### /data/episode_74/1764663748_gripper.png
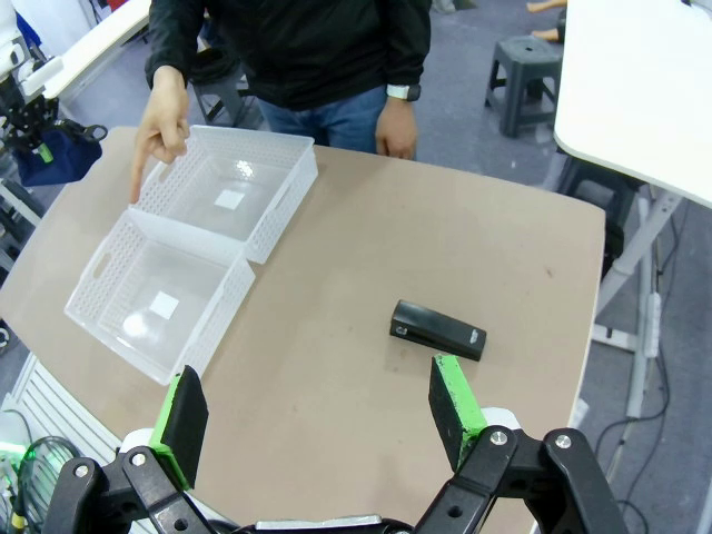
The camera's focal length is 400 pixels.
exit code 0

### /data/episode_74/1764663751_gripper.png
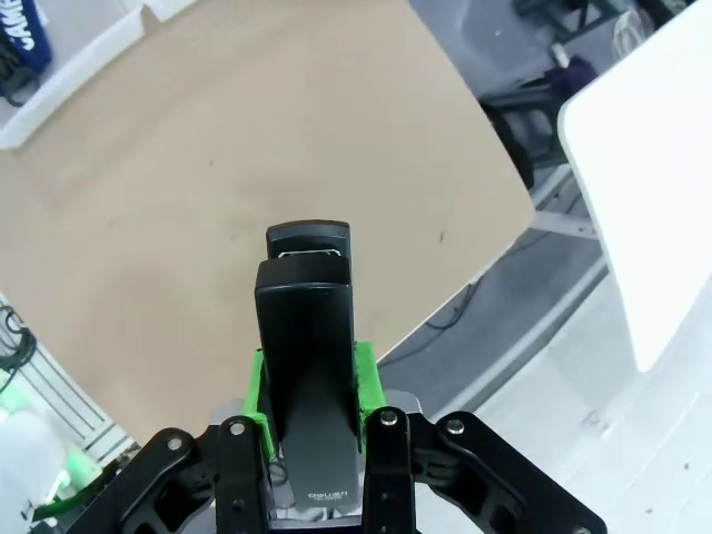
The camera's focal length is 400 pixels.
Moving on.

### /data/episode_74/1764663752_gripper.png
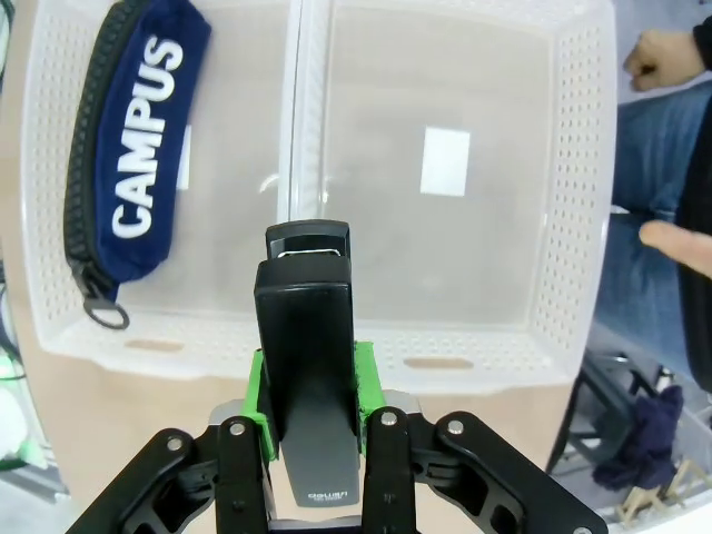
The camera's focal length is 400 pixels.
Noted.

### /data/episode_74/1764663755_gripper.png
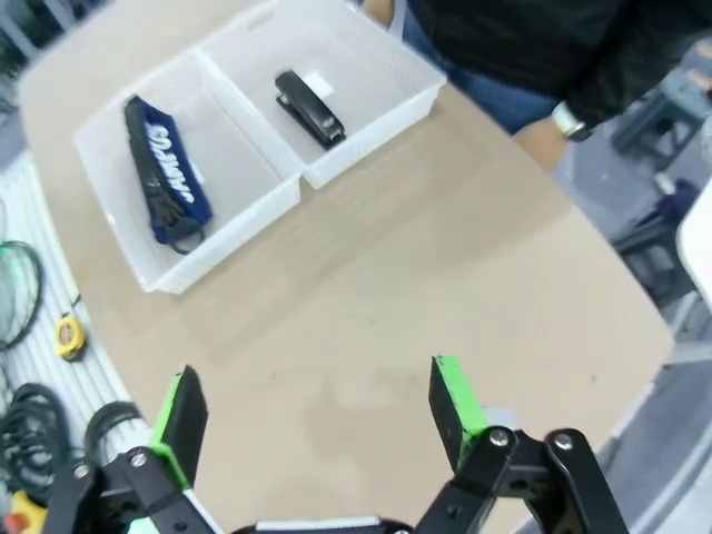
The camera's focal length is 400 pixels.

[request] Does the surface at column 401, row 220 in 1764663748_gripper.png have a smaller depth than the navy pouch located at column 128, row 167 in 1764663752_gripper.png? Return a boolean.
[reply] false
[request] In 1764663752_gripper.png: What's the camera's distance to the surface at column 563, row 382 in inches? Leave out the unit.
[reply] 10.4
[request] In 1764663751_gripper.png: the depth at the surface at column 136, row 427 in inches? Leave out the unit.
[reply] 16.3
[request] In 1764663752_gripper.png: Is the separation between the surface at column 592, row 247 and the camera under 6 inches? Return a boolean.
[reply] false
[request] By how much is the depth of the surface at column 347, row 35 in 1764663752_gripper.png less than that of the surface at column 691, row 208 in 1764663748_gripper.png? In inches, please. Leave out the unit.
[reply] 45.7
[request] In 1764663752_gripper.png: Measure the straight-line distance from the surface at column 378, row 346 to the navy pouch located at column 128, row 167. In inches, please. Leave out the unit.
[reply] 9.1
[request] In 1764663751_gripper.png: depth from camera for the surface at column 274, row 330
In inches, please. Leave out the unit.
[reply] 4.4
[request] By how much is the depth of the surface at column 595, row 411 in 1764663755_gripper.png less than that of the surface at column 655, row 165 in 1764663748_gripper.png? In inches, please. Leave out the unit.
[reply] 5.9
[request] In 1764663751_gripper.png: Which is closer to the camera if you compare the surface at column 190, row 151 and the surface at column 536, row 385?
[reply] surface at column 190, row 151
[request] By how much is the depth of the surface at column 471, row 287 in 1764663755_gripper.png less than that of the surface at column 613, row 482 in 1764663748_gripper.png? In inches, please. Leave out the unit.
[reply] 22.6
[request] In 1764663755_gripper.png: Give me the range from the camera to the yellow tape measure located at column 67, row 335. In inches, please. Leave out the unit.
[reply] 22.0
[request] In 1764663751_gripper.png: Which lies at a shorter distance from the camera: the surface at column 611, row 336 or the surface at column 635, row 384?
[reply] surface at column 635, row 384
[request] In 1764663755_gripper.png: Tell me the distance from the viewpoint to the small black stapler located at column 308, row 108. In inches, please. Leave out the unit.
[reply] 18.5
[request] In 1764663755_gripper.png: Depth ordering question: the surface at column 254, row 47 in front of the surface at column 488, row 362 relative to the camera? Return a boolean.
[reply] false
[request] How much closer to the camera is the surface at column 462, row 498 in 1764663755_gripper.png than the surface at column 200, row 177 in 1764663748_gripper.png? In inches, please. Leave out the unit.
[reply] 25.7
